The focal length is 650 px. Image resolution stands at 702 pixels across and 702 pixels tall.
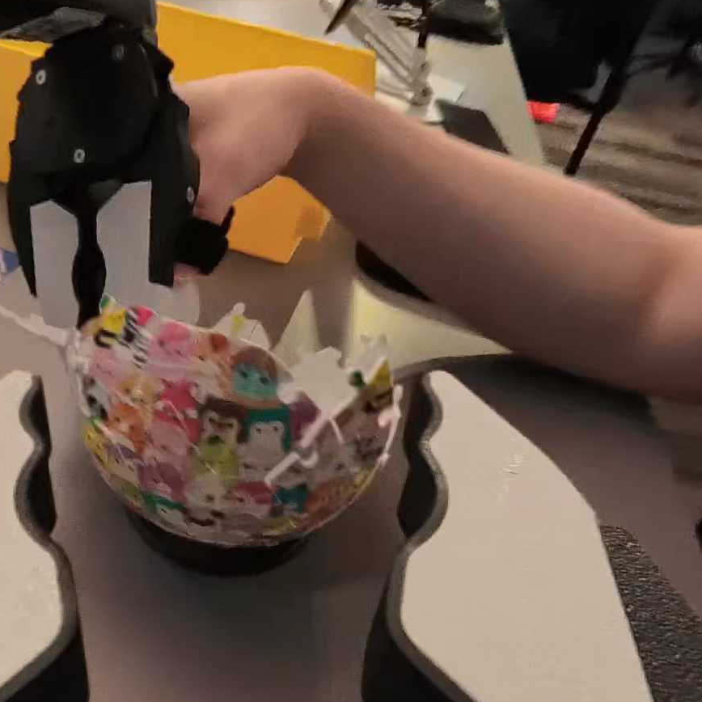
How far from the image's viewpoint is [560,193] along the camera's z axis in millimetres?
393

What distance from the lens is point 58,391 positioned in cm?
31.6

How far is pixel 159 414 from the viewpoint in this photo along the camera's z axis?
0.632 feet

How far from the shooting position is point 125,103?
25.7 centimetres

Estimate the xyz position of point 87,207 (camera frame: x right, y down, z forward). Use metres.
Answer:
(-0.118, -0.062, 0.277)

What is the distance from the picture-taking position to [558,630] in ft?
0.250

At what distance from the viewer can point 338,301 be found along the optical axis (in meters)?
0.454

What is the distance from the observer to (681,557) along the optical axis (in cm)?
33.7

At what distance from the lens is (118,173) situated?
263mm

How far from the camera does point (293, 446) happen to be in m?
0.192

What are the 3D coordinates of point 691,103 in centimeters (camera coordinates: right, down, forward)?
(188.6, -139.2, 438.1)
